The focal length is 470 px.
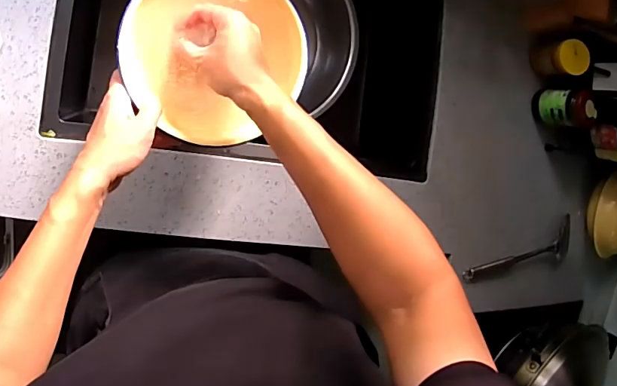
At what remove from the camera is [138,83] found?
1.516 feet

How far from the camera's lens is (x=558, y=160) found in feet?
2.930

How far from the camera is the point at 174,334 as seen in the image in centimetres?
35.1

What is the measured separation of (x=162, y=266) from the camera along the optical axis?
1.791 feet

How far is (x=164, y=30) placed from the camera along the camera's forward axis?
0.488m

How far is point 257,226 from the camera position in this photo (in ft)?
2.222

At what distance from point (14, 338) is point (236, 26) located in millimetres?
373

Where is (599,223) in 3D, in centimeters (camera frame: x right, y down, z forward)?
(66.7, 7.0, 89.8)

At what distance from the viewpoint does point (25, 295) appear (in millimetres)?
355

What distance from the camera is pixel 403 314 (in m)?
0.375

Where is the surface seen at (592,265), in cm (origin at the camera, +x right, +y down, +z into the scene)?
(73.4, 18.1, 100.8)

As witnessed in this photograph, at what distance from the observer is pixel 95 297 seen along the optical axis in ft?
1.545

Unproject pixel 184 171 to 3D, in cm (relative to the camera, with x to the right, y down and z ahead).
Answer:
(-17.0, -2.9, 62.6)

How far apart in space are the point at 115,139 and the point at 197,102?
122 mm
